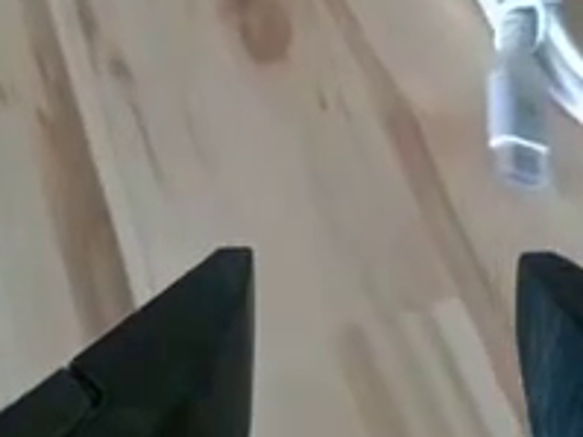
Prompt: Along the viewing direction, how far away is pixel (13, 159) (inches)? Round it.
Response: around 12 in

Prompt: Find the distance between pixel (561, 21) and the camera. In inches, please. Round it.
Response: around 12 in

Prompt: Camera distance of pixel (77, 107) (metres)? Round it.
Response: around 0.31 m

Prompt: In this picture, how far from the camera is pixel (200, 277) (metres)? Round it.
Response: around 0.10 m

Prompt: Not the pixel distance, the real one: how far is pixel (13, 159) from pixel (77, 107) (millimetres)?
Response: around 26 mm

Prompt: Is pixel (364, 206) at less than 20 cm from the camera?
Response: no

